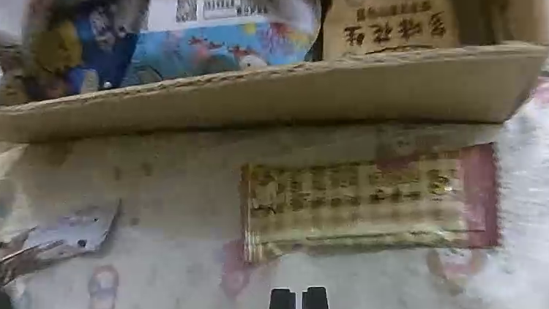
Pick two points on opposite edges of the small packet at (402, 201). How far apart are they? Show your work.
Real size: about 9.5 cm
Edge pixels: (242, 212), (496, 195)
Size in the image = sqrt((496 - 242)^2 + (212 - 195)^2) = 255 px
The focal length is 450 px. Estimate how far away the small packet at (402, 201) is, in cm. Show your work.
Depth = focal length * real size / size in the image = 450 * 9.5 / 255 = 16.8 cm
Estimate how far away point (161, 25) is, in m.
0.141
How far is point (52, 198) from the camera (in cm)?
21.8
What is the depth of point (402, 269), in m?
0.150
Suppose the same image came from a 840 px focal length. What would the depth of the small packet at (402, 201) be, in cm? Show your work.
Depth = focal length * real size / size in the image = 840 * 9.5 / 255 = 31.3 cm
